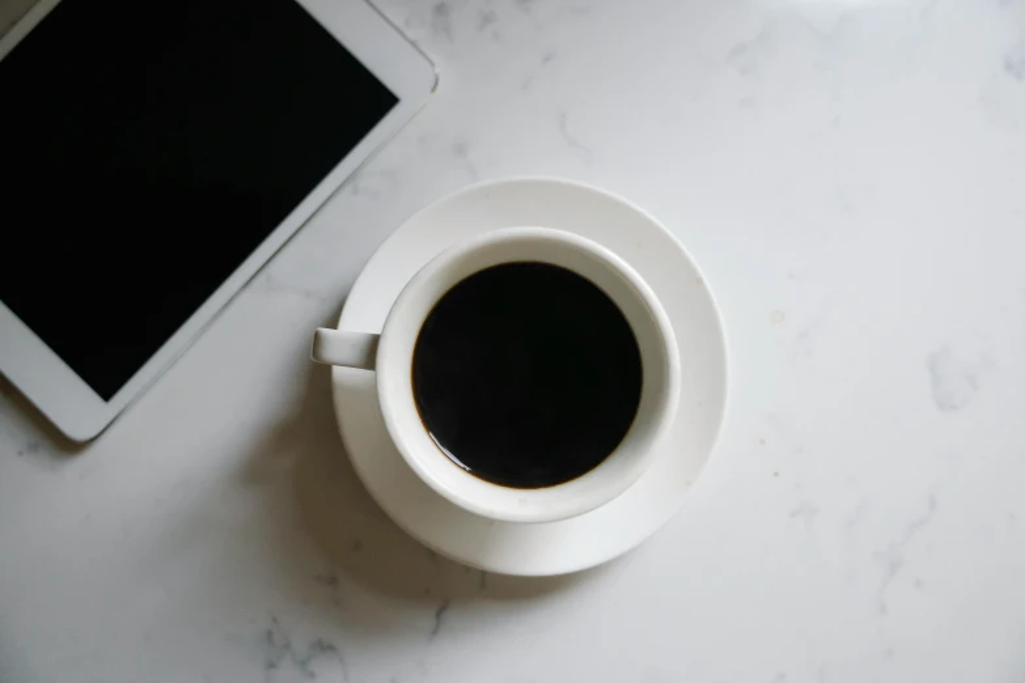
Taking depth into account, the saucer rim located at <410, 238> and the cup handle located at <344, 348> are 56mm apart.
In camera coordinates, the black coffee has a depth of 377mm.
The estimated depth of the saucer rim located at <410, 238> from the camera is 380mm.
Relative to the camera, the white coffee cup located at <399, 372> sits at a depth of 358mm.
Measured from the camera, the cup handle is 349mm away.
The white saucer is at a depth of 380mm.
Measured from the camera, the point at <127, 427> is 413mm away.
